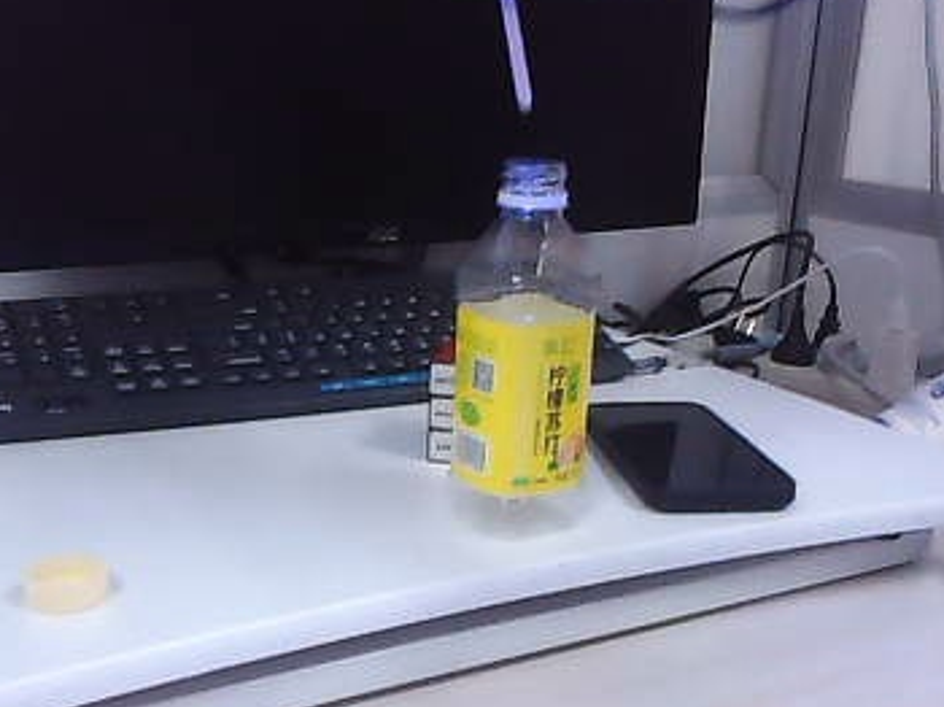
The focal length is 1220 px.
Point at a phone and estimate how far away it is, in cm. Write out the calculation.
Pixel: (681, 457)
Edges: (605, 457), (767, 457)
Apparent span = 767 - 605 = 162 px
Actual span ≈ 9.0 cm
Distance = focal length * actual span / apparent span = 1220 * 9.0 / 162 = 67.8 cm
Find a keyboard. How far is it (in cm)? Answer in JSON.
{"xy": [98, 362], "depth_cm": 75.8}
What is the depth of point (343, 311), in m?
0.843
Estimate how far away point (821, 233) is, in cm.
117.7
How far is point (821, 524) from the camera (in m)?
0.631
